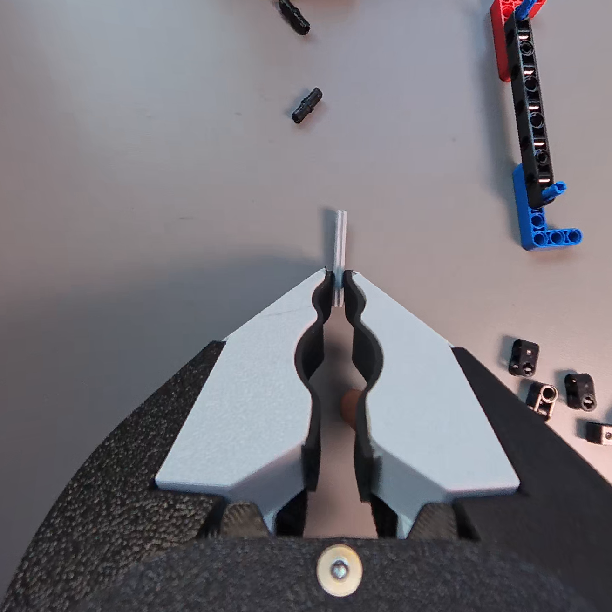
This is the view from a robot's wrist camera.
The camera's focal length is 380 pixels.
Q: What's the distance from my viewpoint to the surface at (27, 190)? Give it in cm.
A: It's 15.8 centimeters away.
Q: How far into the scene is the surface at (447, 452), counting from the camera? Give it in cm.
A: Depth: 6.6 centimeters.
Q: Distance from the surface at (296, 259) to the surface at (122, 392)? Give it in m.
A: approx 0.084 meters
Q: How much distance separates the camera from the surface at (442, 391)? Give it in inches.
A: 3.1 inches or so.
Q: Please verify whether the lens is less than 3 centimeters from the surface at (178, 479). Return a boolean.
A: false
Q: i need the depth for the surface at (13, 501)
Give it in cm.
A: That's 14.6 centimeters.
